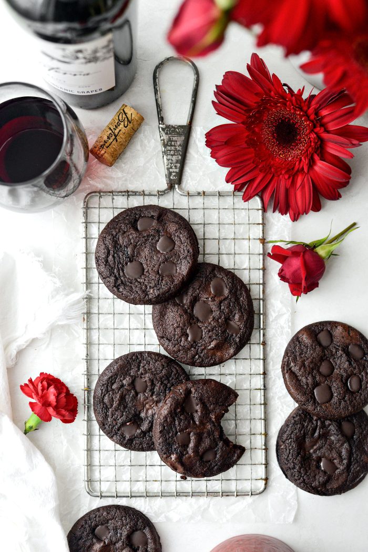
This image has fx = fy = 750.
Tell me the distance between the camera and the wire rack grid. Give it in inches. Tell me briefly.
It's about 21.8 in away.
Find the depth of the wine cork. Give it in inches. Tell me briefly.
Estimated at 21.1 in.
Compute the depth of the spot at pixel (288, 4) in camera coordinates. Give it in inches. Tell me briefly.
Its depth is about 14.4 in.
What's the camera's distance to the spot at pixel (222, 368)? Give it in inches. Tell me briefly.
It's roughly 21.8 in from the lens.
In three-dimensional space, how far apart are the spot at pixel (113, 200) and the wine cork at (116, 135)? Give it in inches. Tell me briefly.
Roughly 1.9 in.
